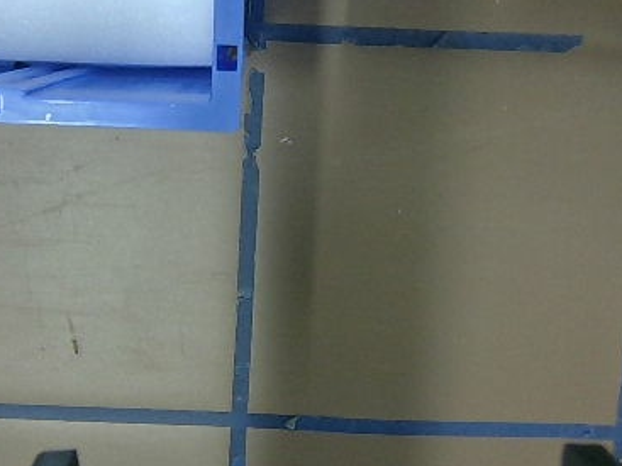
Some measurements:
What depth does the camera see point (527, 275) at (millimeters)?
476 mm
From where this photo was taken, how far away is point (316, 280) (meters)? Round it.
0.47 m
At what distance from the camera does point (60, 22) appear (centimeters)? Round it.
39 cm
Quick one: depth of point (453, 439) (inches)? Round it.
20 in
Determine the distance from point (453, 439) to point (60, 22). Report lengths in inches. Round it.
13 in
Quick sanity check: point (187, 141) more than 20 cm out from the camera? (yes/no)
yes
